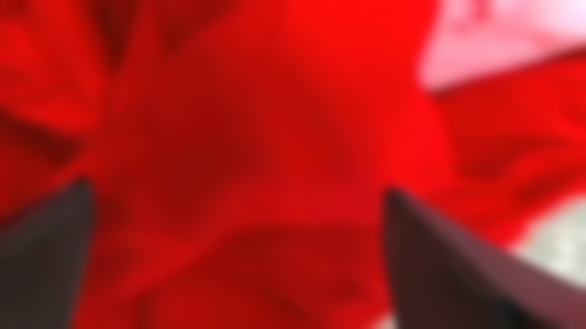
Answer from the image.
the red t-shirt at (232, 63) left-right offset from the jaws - 0.3 centimeters left
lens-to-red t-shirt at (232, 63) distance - 18.5 centimeters
